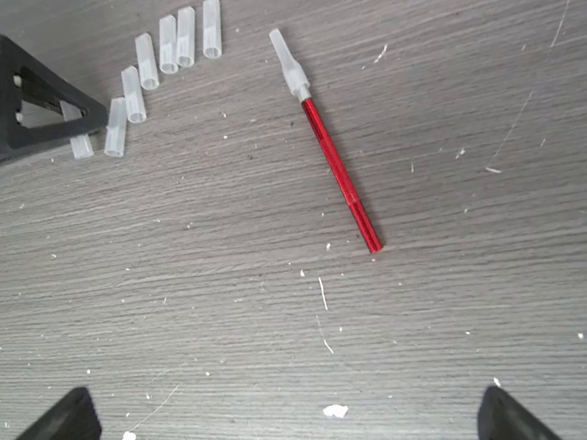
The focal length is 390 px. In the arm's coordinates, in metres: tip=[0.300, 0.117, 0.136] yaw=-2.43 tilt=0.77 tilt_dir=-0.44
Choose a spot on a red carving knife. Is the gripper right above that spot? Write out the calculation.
Red carving knife: pixel (338, 167)
Where the gripper would land: (381, 336)
Gap right in the picture ~ -0.020 m
Gap up in the picture ~ 0.087 m
Picture right, in the arm's axes = (cos(yaw), sin(yaw)) = (cos(-2.43), sin(-2.43)) = (-0.757, -0.653)
Picture up, in the arm's axes = (-sin(yaw), cos(yaw)) = (0.653, -0.757)
Move = gap right * picture right + gap up * picture up = -0.020 * (-0.757, -0.653) + 0.087 * (0.653, -0.757) = (0.072, -0.053) m
Goal = tip + move = (0.300, 0.117) + (0.072, -0.053) = (0.372, 0.064) m
Length of the move = sqrt(0.072**2 + (-0.053)**2) = 0.089 m
Lined up (within 0.02 m)? 0.089 >= 0.02, so no
